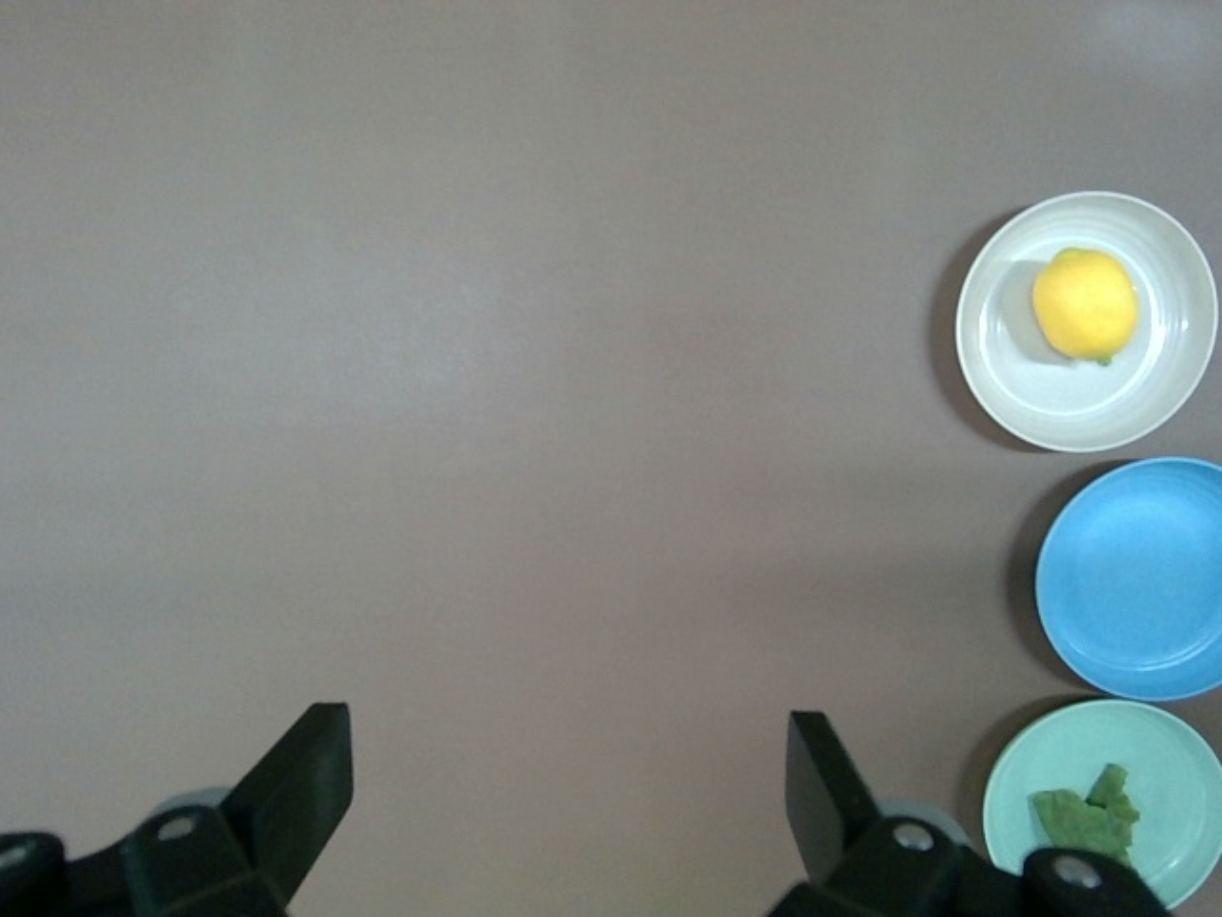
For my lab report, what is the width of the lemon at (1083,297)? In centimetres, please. That'd be about 8.0 centimetres.
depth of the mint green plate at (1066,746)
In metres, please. 0.614 metres.
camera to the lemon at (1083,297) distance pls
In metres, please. That's 0.532 metres.
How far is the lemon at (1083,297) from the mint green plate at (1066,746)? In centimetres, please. They're about 36.8 centimetres apart.
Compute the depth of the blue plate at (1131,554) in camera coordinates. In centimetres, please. The depth is 59.9 centimetres.
